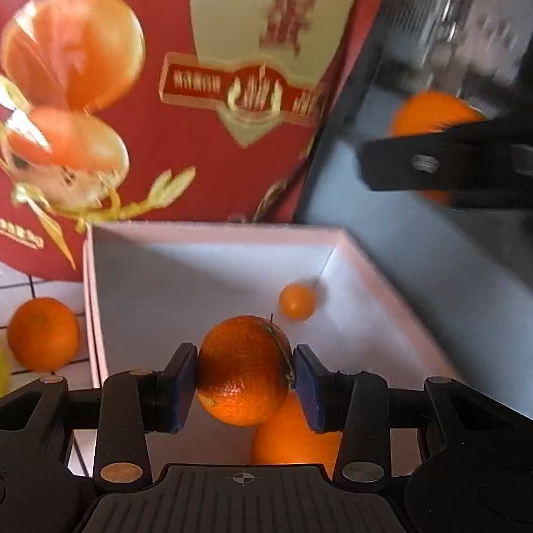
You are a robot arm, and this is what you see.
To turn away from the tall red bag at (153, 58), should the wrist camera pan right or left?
Right.
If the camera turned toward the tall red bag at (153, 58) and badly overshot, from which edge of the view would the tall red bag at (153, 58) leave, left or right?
Right.
